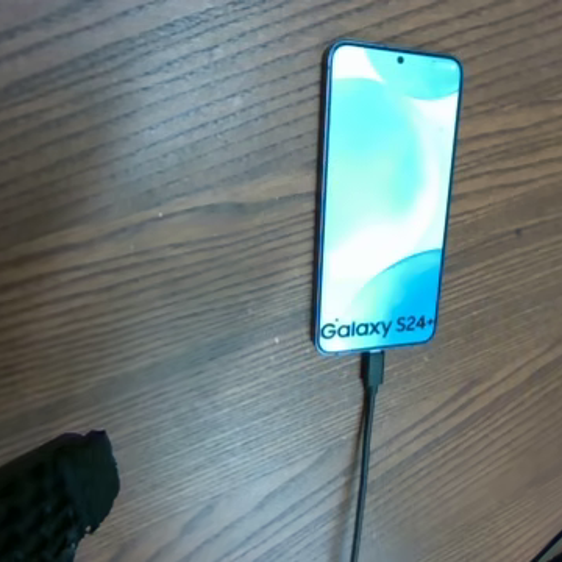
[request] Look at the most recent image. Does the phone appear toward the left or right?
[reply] right
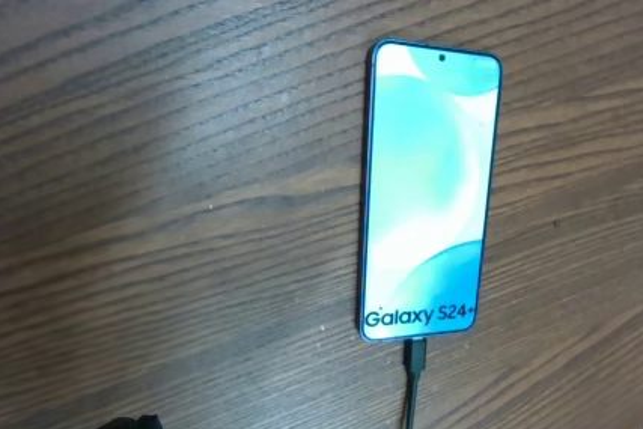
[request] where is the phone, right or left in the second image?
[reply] right
